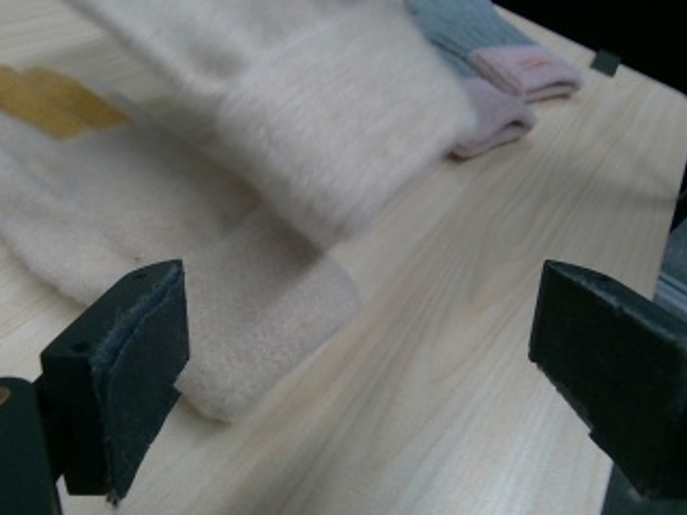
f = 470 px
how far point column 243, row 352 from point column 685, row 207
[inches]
about 12 inches
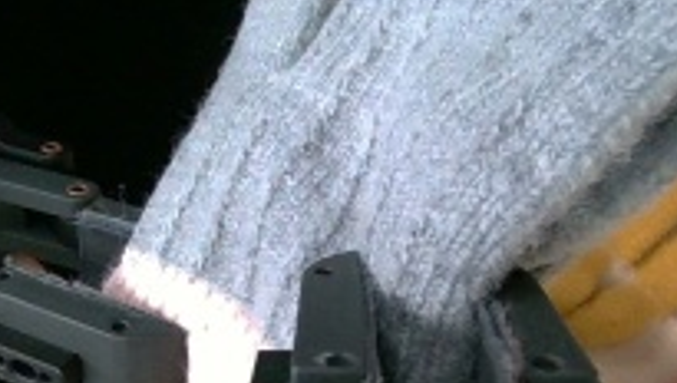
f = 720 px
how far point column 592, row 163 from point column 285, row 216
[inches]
about 2 inches
